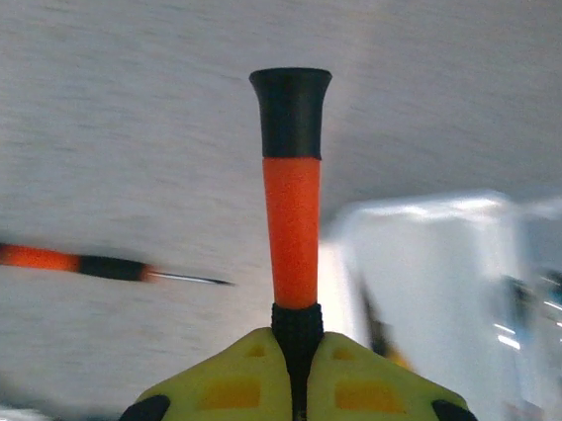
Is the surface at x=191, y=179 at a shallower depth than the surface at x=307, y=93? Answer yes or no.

no

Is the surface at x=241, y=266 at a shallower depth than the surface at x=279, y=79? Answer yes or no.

no

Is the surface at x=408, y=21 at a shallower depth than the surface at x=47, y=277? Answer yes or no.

no

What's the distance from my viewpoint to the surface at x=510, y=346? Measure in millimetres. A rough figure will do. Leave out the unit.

244

